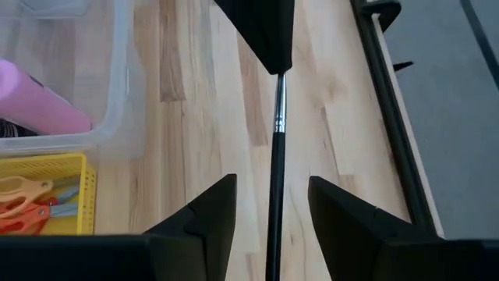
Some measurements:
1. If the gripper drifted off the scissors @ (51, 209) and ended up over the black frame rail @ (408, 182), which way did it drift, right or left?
right
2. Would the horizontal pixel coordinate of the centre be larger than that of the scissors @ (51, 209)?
yes
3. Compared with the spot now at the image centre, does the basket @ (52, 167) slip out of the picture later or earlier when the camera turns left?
later
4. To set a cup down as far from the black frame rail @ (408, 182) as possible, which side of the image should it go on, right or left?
left
